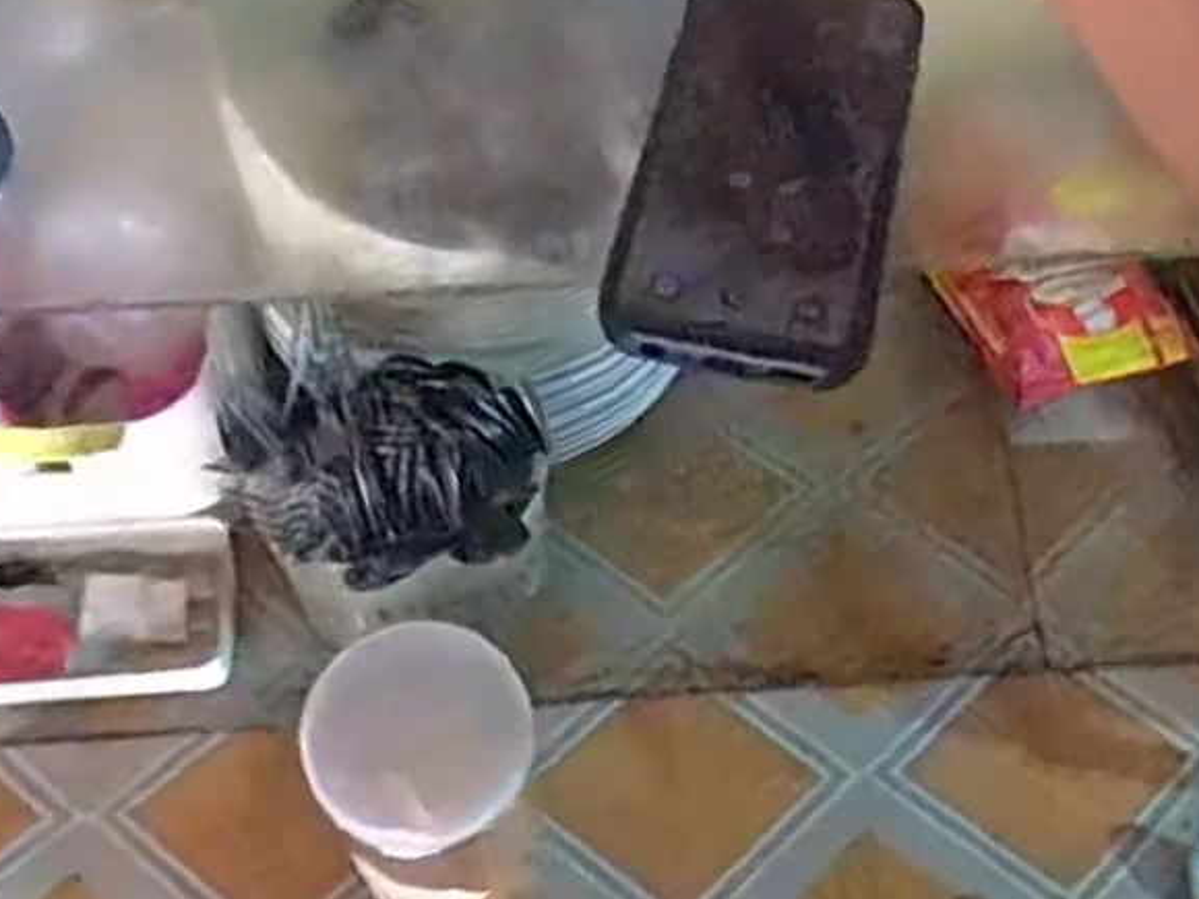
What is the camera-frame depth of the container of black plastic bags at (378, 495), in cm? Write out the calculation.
Edges: (212, 472), (548, 472)
Real span parallel to the image plane ≈ 16.5 cm
Span in pixels = 548 − 212 = 336 px
Focal length ≈ 1410 px
Depth = focal length × real span ÷ span in pixels = 1410 × 16.5 ÷ 336 = 69.2 cm
